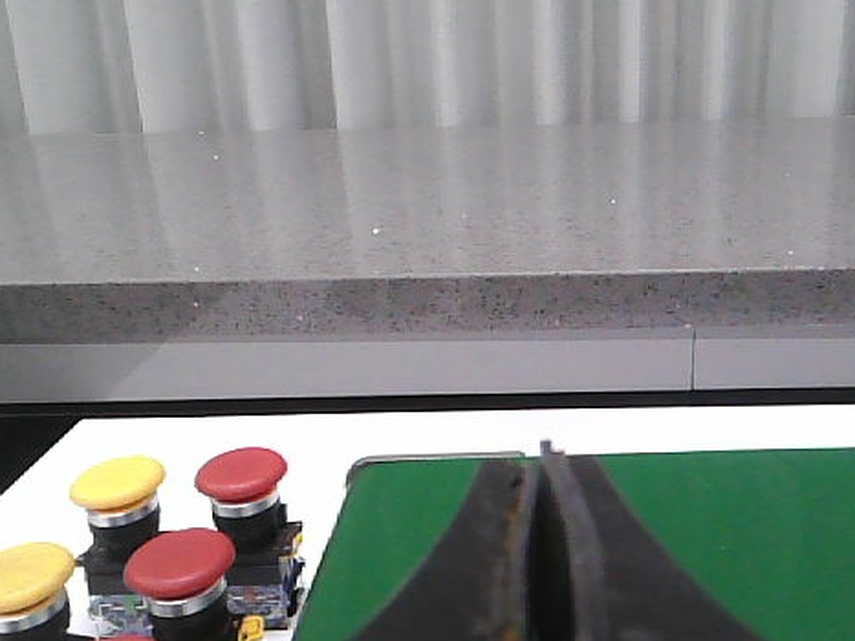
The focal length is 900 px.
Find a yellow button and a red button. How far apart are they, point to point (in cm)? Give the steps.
Yellow button: at (118, 484), depth ~ 38.5 cm
Red button: at (240, 473), depth ~ 39.0 cm
Offset across the image ~ 5.0 cm
Depth offset = 39.0 - 38.5 = 0.5 cm
Total distance = sqrt(offset across the image**2 + depth offset**2) = sqrt(5.0**2 + 0.5**2) = 5.0 cm
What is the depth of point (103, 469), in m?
0.40
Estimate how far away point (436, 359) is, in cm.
59.6
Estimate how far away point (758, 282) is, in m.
0.56
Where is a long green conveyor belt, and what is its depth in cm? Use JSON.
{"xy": [826, 564], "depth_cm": 32.6}
